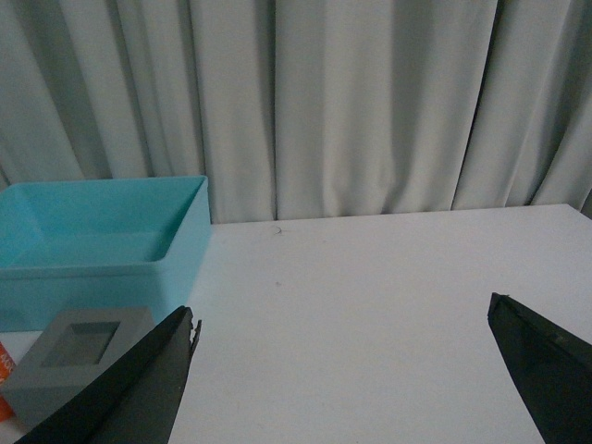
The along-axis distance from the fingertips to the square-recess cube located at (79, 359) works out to 0.152 meters.
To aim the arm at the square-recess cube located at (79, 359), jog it 0.208 meters to the left and 0.204 meters down.
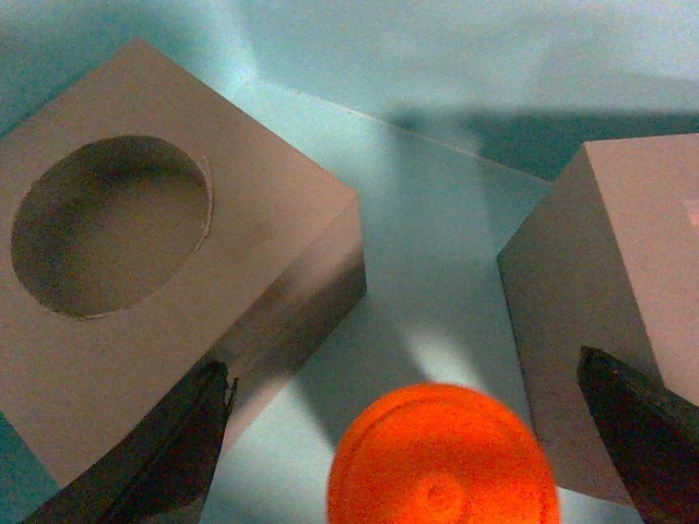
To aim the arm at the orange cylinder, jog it 0.010 meters to the right and 0.004 meters down.
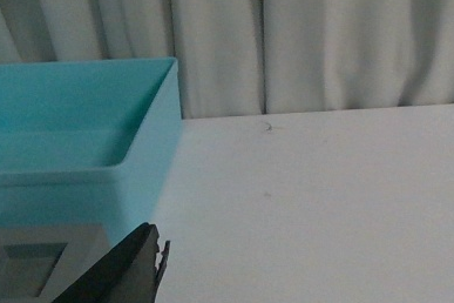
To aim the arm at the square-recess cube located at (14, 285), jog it 0.209 meters to the left and 0.202 meters down.
